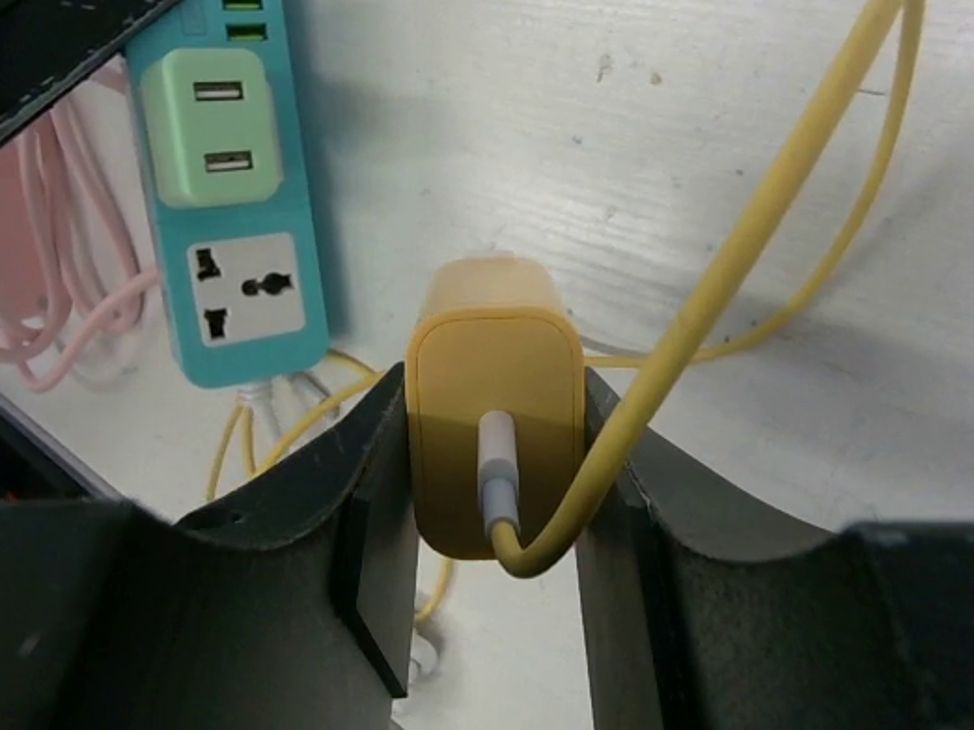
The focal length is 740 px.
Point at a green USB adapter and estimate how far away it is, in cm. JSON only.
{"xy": [206, 96], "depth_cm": 21.3}
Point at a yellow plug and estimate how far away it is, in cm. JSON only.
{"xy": [497, 346], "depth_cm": 11.7}
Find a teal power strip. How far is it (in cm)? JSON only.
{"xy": [239, 264], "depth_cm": 23.7}
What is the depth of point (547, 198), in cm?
20.9
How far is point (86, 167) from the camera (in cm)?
35.4
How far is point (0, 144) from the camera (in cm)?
19.1
